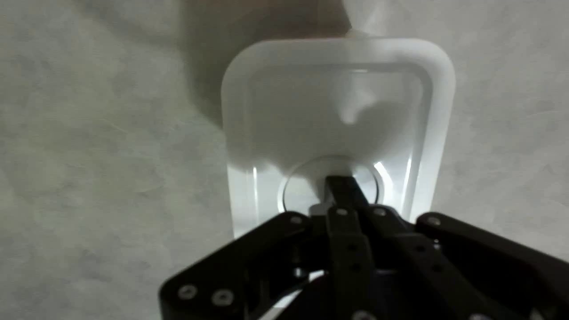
Let me know the depth of the round whitish knob near column 306, row 184. Answer in meters. Reply in plain English.
Answer:
The camera is 0.171 meters from the round whitish knob near column 306, row 184.
please estimate depth for the white rounded-rectangular plastic lid near column 302, row 111
Answer in meters. Reply in plain English.
Answer:
I'd estimate 0.154 meters.
I'm wondering how far the white rounded-rectangular plastic lid near column 302, row 111 is from the round whitish knob near column 306, row 184. Answer in meters. Reply in plain English.
Answer:
I'd say 0.040 meters.
Between the spot at pixel column 103, row 155 and the spot at pixel column 87, row 246, which is at greater depth? Reply in plain English.
Answer:
My answer is the spot at pixel column 87, row 246.
